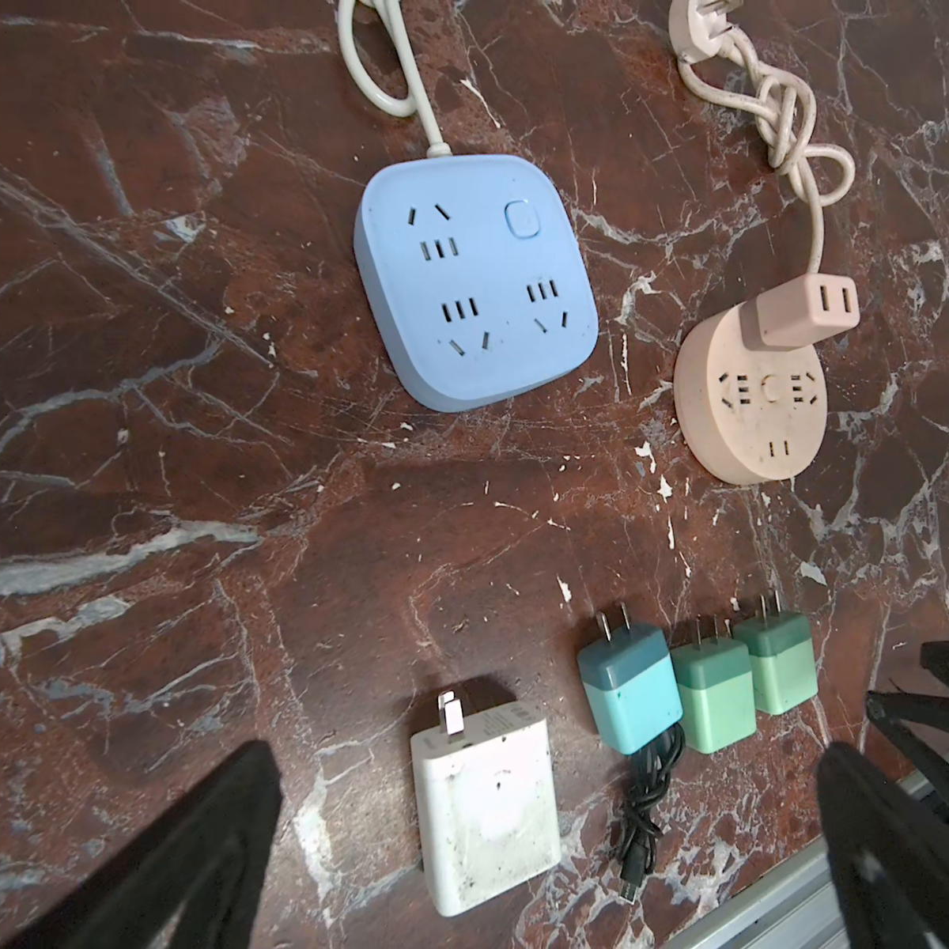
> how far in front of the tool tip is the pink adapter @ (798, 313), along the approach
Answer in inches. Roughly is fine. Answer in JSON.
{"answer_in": 8}
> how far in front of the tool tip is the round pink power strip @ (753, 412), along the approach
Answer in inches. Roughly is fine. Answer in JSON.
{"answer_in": 9}
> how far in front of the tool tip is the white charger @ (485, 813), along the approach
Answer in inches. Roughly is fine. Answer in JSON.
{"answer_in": 3}
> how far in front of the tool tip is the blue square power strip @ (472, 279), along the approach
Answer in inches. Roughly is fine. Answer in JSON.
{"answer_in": 7}
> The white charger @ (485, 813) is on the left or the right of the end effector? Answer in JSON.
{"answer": "left"}
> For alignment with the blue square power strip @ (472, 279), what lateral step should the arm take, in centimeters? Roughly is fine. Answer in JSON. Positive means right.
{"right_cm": -3}
